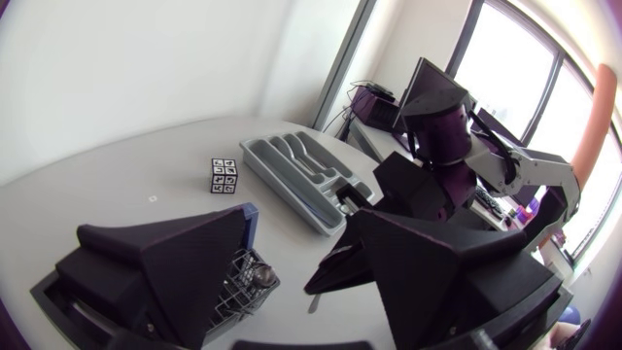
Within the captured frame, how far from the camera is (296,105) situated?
124.5cm

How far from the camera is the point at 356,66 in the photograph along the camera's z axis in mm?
1640

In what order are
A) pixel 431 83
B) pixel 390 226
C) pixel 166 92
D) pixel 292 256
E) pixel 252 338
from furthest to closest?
1. pixel 431 83
2. pixel 166 92
3. pixel 292 256
4. pixel 252 338
5. pixel 390 226

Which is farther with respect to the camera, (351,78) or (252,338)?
(351,78)

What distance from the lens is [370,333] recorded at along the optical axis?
31.5 centimetres

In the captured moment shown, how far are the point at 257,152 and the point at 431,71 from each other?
1.022m

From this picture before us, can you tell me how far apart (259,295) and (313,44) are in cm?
109.2

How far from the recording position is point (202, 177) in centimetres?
52.6

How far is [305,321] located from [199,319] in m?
0.343

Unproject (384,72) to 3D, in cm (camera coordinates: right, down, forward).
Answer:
(81.8, -85.2, 196.0)

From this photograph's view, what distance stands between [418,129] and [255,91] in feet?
2.773

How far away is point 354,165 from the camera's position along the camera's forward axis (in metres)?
0.863

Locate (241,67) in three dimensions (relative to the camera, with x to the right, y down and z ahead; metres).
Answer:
(-0.231, -0.348, 0.773)

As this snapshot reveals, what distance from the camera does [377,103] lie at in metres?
1.268

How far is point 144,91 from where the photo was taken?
511mm

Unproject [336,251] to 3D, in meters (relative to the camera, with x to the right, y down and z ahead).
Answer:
(0.031, 0.083, 0.183)

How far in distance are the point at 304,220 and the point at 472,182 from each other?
16.37 inches

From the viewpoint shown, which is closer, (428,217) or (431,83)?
(428,217)

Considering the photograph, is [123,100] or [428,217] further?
[123,100]

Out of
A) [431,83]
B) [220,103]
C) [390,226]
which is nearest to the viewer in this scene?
[390,226]

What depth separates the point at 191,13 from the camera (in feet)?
1.574

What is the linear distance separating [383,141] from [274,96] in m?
0.684

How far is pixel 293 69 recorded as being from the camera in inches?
40.36
